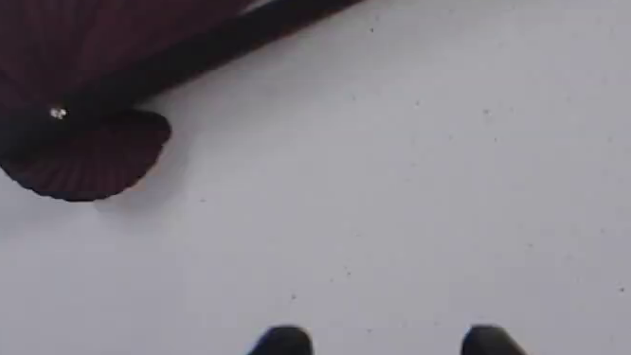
From the lens, the spot at pixel (586, 13) is about 259 mm away.
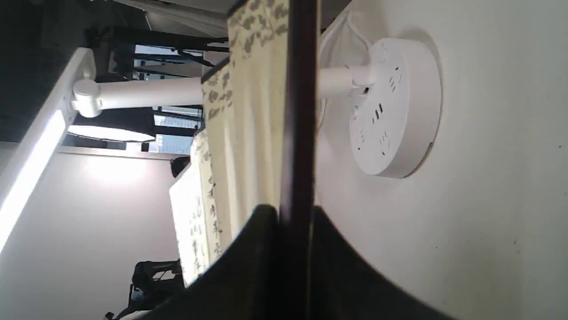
From the lens, the spot at pixel (360, 217) is about 522 mm away.
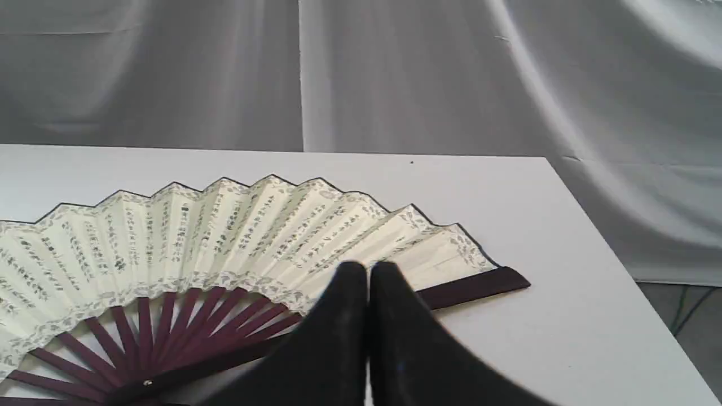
From the lens, the spot at pixel (652, 100) is about 1273 mm away.
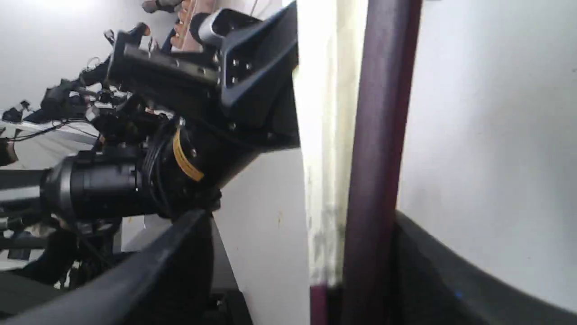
From the lens, the spot at pixel (190, 282) is about 98 mm away.
